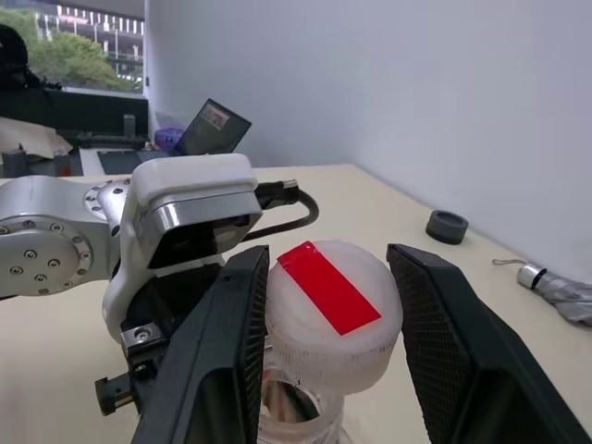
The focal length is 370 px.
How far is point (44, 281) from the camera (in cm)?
21.4
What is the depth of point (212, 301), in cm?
7.1
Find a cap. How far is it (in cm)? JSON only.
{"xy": [333, 315], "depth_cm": 8.4}
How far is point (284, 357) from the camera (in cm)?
8.7
